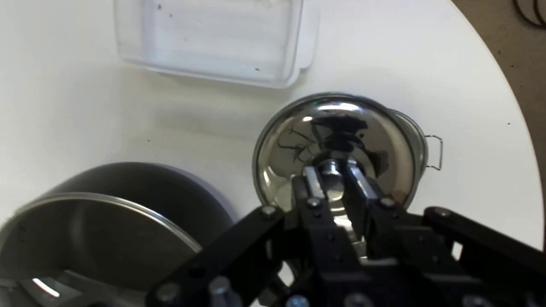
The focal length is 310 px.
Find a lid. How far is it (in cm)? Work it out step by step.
Pixel: (336, 126)
Opposite edges: (254, 154), (409, 145)
Size in pixels = sqrt((409 - 254)**2 + (154 - 145)**2) = 155 px
True size ~ 9.5 cm
Depth = focal length * true size / size in pixels = 310 * 9.5 / 155 = 19.0 cm
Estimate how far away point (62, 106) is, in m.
0.351
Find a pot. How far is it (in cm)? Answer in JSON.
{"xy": [99, 238], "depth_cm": 39.7}
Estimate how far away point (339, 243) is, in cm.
9.6
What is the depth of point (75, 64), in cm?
33.3
